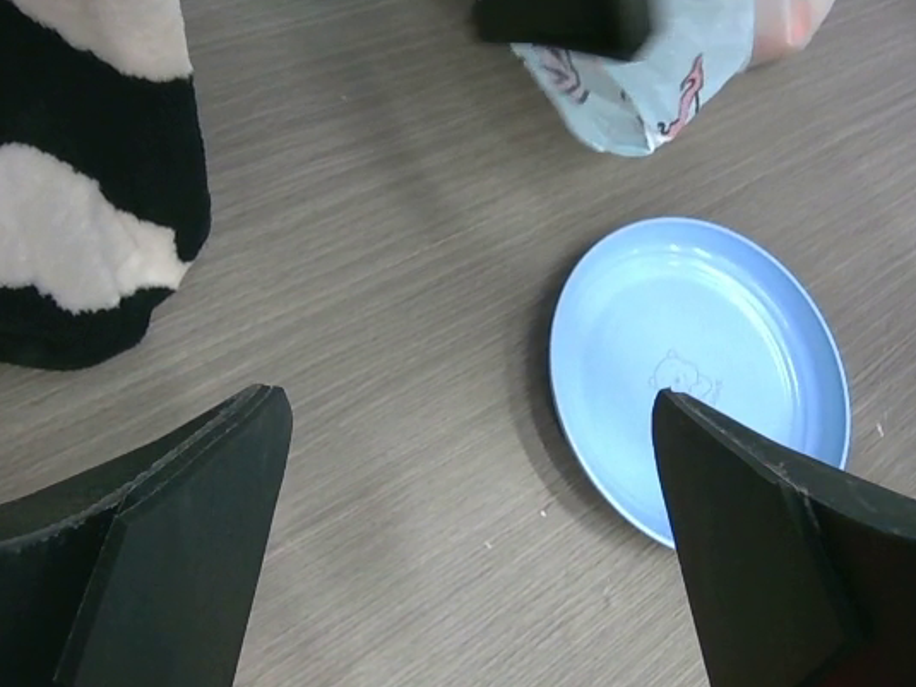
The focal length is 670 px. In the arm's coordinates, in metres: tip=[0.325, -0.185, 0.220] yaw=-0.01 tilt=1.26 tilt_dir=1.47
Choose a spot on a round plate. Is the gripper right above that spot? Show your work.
Round plate: pixel (675, 304)
Where the gripper would land: (353, 500)
Offset right in the image ≈ 0.189 m
Offset up in the image ≈ 0.123 m
Image right, in the arm's axes = (cos(yaw), sin(yaw)) = (cos(-0.01), sin(-0.01)) = (1.000, -0.010)
Image up, in the arm's axes = (-sin(yaw), cos(yaw)) = (0.010, 1.000)
Move = offset right × image right + offset up × image up = 0.189 × (1.000, -0.010) + 0.123 × (0.010, 1.000) = (0.190, 0.121) m
Goal = tip + move = (0.325, -0.185) + (0.190, 0.121) = (0.515, -0.064) m
Length of the move = √(0.190² + 0.121²) = 0.225 m
Lined up (within 0.02 m)? 0.225 ≥ 0.02, so no
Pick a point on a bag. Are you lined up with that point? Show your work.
Bag: pixel (625, 110)
Where the gripper would land: (353, 500)
Offset right in the image ≈ 0.119 m
Offset up in the image ≈ 0.194 m
Image right, in the arm's axes = (cos(yaw), sin(yaw)) = (cos(-0.01), sin(-0.01)) = (1.000, -0.010)
Image up, in the arm's axes = (-sin(yaw), cos(yaw)) = (0.010, 1.000)
Move = offset right × image right + offset up × image up = 0.119 × (1.000, -0.010) + 0.194 × (0.010, 1.000) = (0.121, 0.193) m
Goal = tip + move = (0.325, -0.185) + (0.121, 0.193) = (0.446, 0.008) m
Length of the move = √(0.121² + 0.193²) = 0.228 m
Lined up (within 0.02 m)? 0.228 ≥ 0.02, so no
